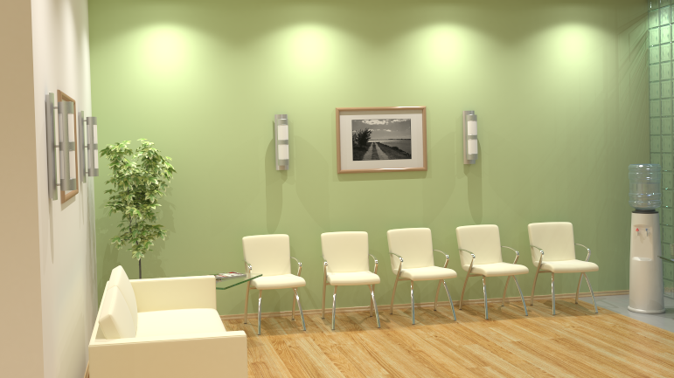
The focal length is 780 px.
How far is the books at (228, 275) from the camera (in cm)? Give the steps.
Edges: (214, 277), (245, 273)
Actual size ≈ 28.3 cm
Size in pixels = sqrt((245 - 214)^2 + (277 - 273)^2) = 31 px
Depth = focal length * actual size / size in pixels = 780 * 28.3 / 31 = 712.1 cm
